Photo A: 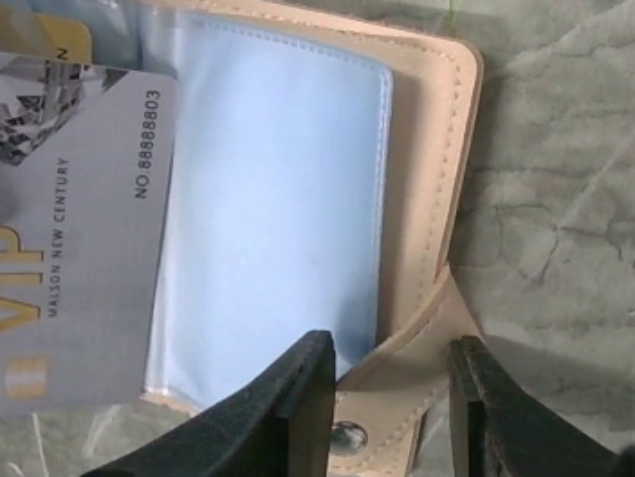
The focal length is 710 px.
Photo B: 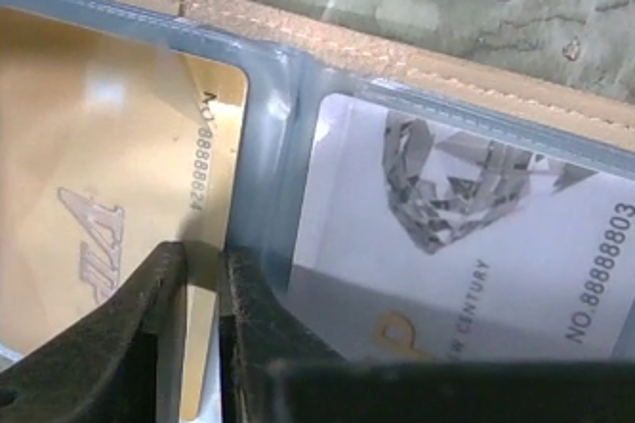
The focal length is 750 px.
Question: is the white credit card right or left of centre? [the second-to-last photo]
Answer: left

